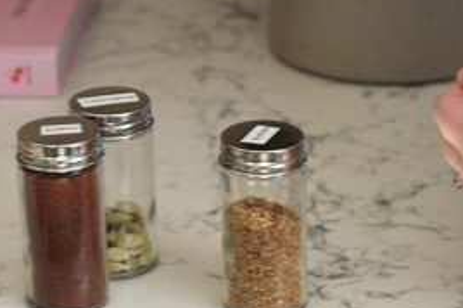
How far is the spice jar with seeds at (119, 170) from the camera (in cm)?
160.3
